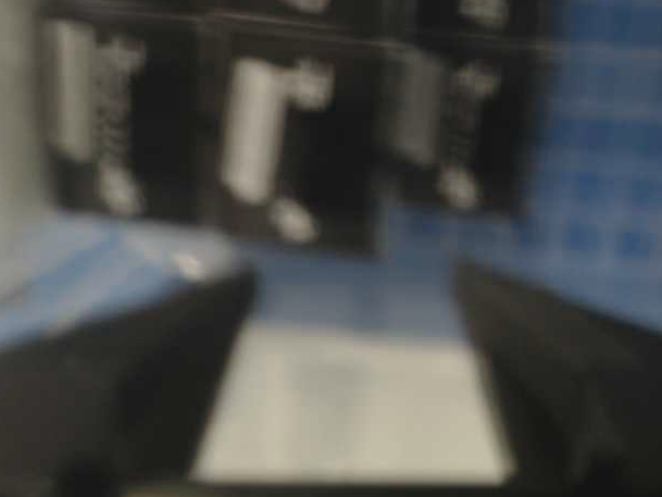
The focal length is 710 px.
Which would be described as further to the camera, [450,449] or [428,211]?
[450,449]

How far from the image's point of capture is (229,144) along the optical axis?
199 millimetres

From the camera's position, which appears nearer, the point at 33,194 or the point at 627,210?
the point at 33,194

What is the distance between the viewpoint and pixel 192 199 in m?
0.207

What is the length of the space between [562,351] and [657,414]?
0.019 m

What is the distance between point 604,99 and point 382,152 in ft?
0.441

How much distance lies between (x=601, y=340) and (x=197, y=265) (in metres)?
0.248

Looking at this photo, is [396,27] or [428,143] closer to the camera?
[396,27]

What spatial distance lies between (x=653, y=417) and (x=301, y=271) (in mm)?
246

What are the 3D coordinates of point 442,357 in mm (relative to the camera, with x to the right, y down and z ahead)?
(51, 50, 322)

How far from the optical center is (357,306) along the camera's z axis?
32.1cm

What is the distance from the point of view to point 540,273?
0.308m

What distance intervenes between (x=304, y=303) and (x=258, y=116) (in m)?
0.143

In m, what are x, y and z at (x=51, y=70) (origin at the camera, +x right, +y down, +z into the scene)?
(-0.078, -0.050, 0.199)

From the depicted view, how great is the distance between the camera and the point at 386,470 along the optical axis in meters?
0.346

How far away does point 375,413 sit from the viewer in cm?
33.7

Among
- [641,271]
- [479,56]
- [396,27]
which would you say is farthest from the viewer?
[641,271]

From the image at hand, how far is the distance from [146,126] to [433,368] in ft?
0.599

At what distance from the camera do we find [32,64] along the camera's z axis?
0.199m

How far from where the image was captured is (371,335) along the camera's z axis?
0.324 metres

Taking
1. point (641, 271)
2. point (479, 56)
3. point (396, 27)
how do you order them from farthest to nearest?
point (641, 271), point (479, 56), point (396, 27)

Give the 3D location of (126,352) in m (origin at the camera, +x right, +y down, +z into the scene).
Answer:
(-0.027, 0.014, 0.094)

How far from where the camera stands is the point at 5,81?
0.192 metres
